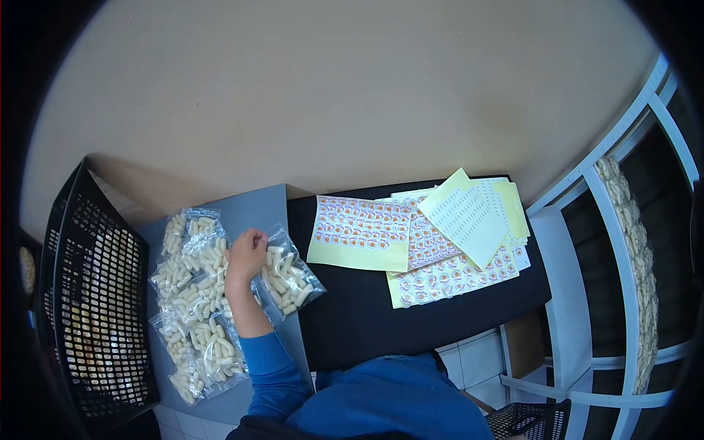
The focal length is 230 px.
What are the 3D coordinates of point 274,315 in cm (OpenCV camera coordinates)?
(-15.7, 14.6, 35.3)

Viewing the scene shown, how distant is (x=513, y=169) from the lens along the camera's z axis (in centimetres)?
57.3

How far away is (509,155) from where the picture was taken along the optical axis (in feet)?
1.776

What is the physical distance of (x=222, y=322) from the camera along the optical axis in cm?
33.6

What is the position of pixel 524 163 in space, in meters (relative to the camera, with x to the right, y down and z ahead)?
(0.513, -0.217, 0.566)

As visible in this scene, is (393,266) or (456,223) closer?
(393,266)

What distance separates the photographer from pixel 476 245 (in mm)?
473

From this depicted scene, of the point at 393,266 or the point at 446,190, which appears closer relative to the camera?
the point at 393,266

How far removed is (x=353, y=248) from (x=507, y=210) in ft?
1.400

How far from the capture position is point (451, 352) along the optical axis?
45.81 inches

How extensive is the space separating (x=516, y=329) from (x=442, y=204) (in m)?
0.983

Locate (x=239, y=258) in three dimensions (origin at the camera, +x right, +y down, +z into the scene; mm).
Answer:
(-181, 39, 291)

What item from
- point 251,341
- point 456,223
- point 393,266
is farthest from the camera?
point 456,223

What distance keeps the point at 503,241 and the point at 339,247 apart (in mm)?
404

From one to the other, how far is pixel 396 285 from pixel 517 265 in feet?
1.050

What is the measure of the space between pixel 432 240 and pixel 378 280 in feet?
0.490

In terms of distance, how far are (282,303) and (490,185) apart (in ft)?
1.877

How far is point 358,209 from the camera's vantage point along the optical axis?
1.630 ft

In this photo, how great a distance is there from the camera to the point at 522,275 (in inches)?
17.86

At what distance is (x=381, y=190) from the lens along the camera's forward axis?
1.784ft

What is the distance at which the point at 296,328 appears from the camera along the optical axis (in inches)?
13.75

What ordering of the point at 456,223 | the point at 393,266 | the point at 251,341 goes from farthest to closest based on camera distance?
the point at 456,223
the point at 393,266
the point at 251,341

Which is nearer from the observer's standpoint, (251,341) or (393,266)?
(251,341)
